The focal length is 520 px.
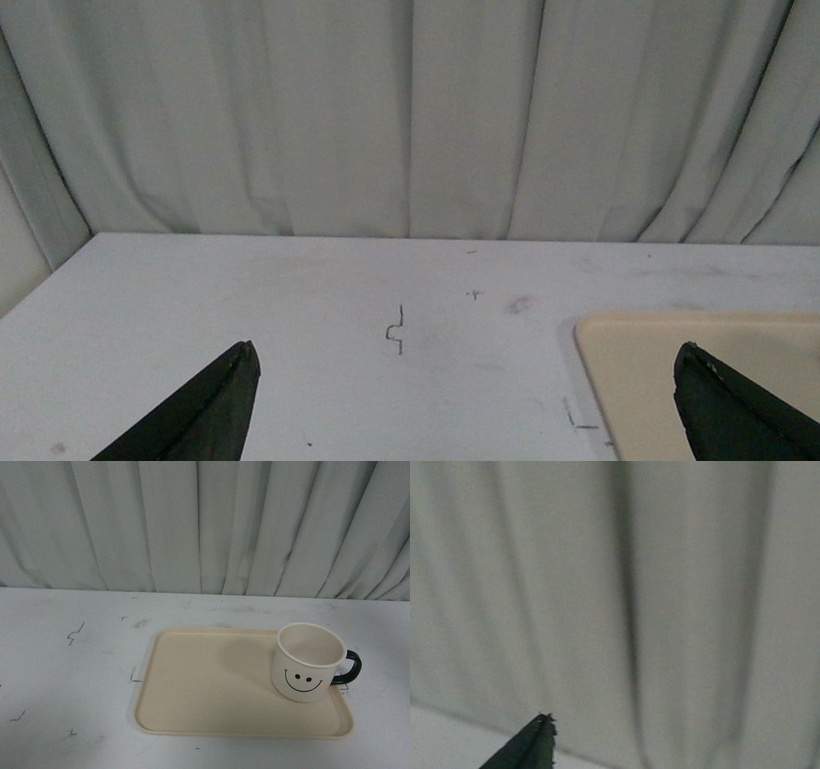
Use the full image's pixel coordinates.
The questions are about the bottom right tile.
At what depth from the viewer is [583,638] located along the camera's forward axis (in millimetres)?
505

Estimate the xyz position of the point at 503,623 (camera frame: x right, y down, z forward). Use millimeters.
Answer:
(-114, 8, 560)

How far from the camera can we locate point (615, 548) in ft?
1.446

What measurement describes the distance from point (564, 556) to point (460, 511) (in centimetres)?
10.8

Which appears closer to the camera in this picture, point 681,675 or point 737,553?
point 737,553

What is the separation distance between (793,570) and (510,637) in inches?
12.82

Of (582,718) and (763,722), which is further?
(582,718)

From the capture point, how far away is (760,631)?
0.391m

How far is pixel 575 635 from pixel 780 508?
9.70 inches

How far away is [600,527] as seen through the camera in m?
0.423

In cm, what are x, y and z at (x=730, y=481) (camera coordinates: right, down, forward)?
(7.8, -9.1, 34.2)

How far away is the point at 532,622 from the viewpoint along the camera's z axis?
0.521 m

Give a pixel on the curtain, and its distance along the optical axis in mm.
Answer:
(690, 517), 361 mm

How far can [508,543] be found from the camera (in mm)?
481

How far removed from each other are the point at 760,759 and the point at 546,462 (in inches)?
13.10

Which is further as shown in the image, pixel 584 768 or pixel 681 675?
pixel 584 768

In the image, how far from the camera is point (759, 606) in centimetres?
38.2

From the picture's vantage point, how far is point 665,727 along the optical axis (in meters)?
0.551
